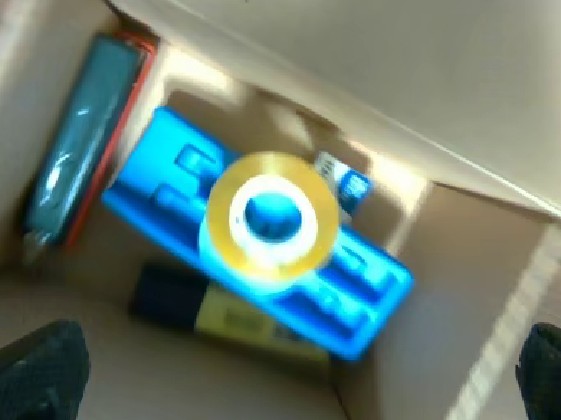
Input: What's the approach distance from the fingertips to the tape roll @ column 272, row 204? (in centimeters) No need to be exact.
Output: Something like 10 centimeters.
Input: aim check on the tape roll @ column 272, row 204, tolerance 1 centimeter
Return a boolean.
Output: false
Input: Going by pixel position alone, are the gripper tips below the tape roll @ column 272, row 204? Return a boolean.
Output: True.
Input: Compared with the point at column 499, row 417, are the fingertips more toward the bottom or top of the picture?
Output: The fingertips are nearer the top of the picture than the point at column 499, row 417.
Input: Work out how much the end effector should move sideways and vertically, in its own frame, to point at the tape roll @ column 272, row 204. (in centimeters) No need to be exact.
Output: The gripper should go 1 centimeter left and 2 centimeters down.
